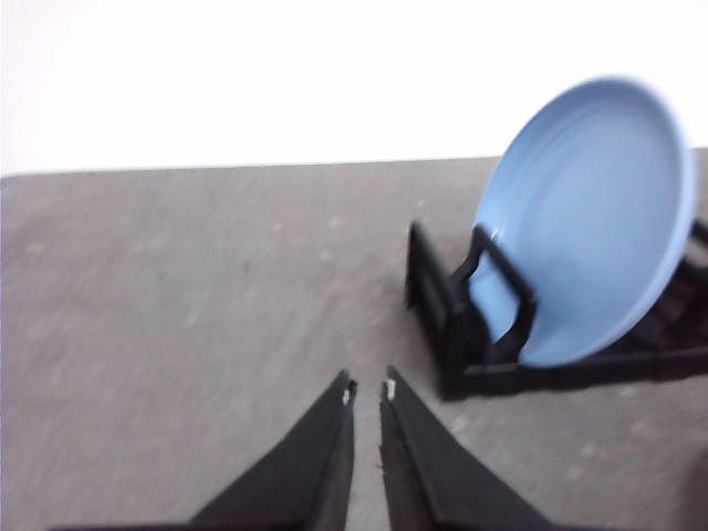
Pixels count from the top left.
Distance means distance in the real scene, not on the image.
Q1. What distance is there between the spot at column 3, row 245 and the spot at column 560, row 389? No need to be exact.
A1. The straight-line distance between the spot at column 3, row 245 and the spot at column 560, row 389 is 0.55 meters.

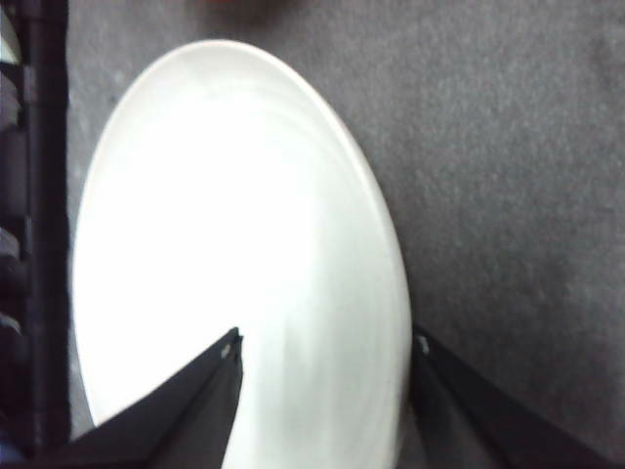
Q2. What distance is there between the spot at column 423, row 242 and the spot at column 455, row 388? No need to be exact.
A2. The straight-line distance between the spot at column 423, row 242 and the spot at column 455, row 388 is 0.06 meters.

